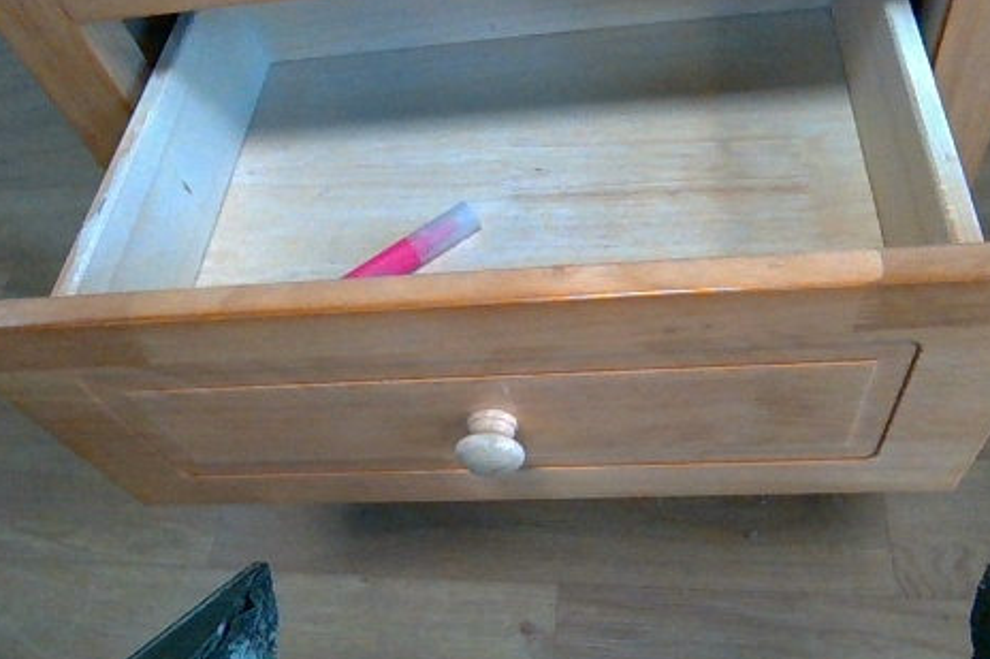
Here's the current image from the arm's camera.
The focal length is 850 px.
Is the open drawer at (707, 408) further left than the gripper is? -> nope
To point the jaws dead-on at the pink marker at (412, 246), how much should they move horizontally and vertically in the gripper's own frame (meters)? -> The alignment correction needed for the pink marker at (412, 246) in the gripper's own frame is 0.068 m left and 0.071 m down.
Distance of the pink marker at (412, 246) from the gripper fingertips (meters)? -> The Euclidean distance from the gripper fingertips to the pink marker at (412, 246) is 0.322 m.
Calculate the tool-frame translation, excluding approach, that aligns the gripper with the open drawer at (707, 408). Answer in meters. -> The in-plane displacement from the gripper axis to the open drawer at (707, 408) amounts to 0.051 m right and 0.083 m down.
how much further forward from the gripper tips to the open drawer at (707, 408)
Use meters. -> The open drawer at (707, 408) lies ahead of the gripper tips, along the gripper axis, by 0.179 m.
